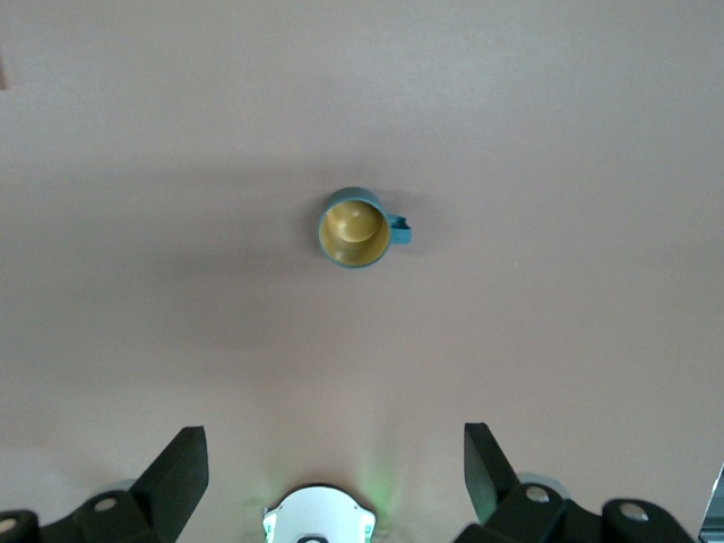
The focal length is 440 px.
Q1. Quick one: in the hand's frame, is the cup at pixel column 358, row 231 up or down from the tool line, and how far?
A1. 0.067 metres up.

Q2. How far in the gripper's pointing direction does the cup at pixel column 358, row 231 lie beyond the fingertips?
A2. About 0.408 metres.

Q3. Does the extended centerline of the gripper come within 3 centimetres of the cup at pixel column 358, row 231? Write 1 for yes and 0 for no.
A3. 0

